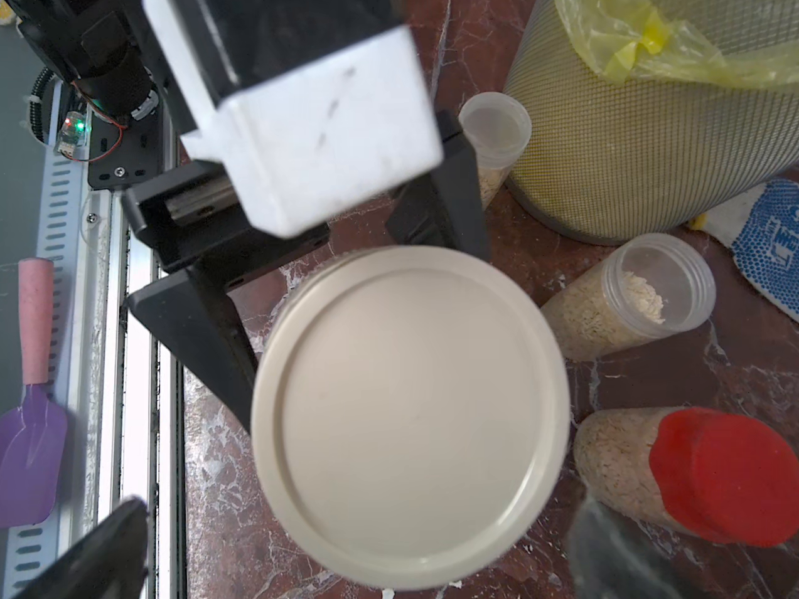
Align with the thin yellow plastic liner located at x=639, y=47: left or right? right
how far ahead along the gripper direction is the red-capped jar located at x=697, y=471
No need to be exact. 11 cm
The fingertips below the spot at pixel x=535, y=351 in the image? yes
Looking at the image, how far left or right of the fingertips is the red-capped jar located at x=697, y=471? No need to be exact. right by 19 cm
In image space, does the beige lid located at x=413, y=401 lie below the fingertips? no
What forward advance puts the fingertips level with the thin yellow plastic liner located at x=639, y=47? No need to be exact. 20 cm
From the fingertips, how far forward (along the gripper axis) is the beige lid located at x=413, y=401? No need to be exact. 2 cm
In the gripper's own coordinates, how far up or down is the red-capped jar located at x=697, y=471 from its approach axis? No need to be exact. down by 11 cm
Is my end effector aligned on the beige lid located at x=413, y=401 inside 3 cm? yes
